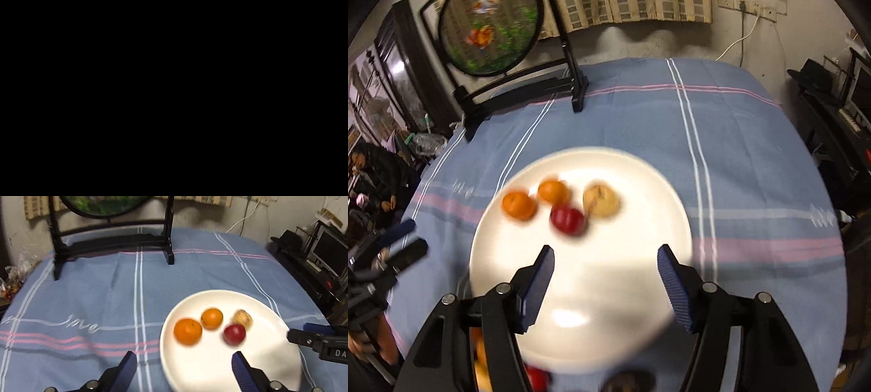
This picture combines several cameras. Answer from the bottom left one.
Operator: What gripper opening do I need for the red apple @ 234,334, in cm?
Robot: 3.9 cm
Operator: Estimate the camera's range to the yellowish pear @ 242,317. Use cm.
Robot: 27.3 cm
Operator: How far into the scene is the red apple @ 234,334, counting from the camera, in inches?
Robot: 9.7 in
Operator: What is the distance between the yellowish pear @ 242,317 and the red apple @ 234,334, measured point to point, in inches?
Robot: 1.7 in
